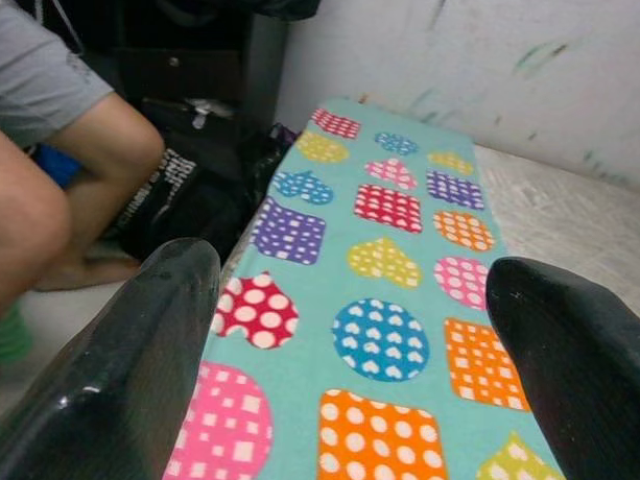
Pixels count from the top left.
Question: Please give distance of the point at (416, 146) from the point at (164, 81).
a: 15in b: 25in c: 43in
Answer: b

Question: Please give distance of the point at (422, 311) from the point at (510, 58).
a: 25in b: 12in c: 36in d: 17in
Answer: c

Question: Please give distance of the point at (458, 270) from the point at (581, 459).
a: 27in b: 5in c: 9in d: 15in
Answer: a

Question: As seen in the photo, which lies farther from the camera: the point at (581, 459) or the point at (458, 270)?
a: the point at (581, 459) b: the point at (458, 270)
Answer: b

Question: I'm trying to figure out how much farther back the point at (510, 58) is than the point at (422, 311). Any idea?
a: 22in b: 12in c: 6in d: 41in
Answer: a

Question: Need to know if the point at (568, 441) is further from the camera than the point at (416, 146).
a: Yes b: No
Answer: b

